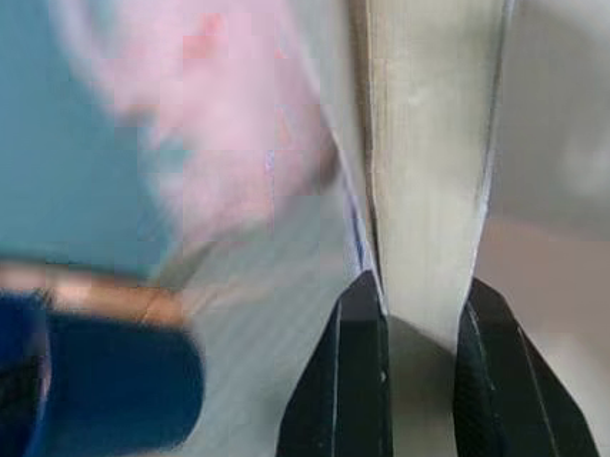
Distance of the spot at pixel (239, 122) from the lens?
33.8 centimetres
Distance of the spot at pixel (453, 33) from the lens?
6.9 centimetres
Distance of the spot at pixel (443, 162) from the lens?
7.4 centimetres
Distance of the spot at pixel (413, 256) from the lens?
8.0 centimetres
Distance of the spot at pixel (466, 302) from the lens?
8.4 centimetres
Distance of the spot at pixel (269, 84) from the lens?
33.1 centimetres
